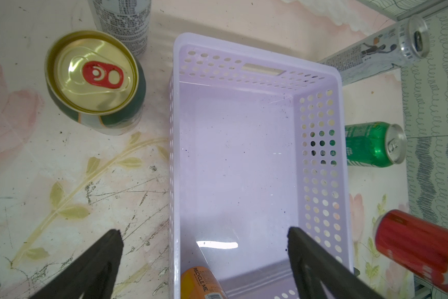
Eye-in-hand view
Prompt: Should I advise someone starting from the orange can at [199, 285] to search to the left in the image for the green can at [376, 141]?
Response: no

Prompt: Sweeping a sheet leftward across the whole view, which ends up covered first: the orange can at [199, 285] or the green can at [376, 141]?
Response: the green can

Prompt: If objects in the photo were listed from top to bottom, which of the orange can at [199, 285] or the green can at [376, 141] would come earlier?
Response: the green can

